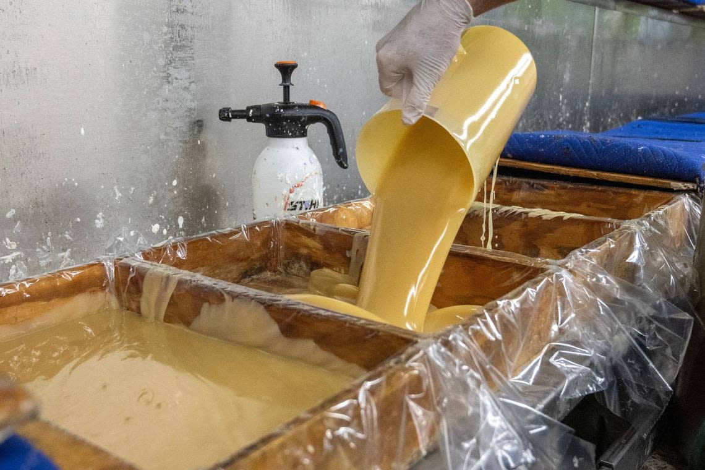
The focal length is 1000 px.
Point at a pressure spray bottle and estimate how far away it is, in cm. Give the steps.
Position in the image: (289, 151)
Edge pixels: (287, 213), (289, 62)
Span in pixels = √((289 − 287)² + (213 − 62)²) = 151 px
Actual span ≈ 26.0 cm
Depth = focal length × actual span / span in pixels = 1000 × 26.0 / 151 = 172.2 cm
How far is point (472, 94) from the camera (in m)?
1.391
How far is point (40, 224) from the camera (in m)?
1.599
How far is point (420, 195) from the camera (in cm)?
145.4
